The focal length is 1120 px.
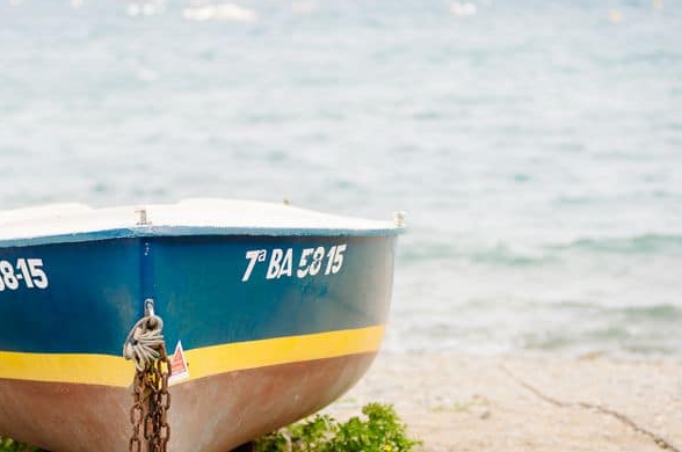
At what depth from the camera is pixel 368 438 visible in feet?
20.4

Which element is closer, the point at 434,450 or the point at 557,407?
the point at 434,450

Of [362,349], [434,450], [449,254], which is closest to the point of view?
[362,349]

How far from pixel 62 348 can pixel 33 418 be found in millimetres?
584

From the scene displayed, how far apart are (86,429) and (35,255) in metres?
0.84

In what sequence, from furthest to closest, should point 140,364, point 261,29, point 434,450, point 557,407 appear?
point 261,29
point 557,407
point 434,450
point 140,364

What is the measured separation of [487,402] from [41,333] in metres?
4.63

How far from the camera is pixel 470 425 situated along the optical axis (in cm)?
786

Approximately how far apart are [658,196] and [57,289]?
1599 centimetres

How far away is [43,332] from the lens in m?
4.77

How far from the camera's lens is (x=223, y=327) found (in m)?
4.82

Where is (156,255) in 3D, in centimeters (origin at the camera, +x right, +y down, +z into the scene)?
(-74, 12, 446)

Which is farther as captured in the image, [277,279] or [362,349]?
[362,349]

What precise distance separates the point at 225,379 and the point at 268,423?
0.70 metres

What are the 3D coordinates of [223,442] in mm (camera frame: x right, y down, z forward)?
(-549, 1010, 5210)

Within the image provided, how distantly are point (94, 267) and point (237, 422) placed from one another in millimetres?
1134

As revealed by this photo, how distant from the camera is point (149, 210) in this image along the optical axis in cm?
551

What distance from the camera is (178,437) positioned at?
4765 millimetres

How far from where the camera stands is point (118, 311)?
4.52 meters

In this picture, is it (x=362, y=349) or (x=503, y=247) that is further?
(x=503, y=247)

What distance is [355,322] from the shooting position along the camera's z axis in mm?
5852

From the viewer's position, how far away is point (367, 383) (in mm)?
9433

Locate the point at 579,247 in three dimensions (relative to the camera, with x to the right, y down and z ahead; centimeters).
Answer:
(334, 30, 1602)
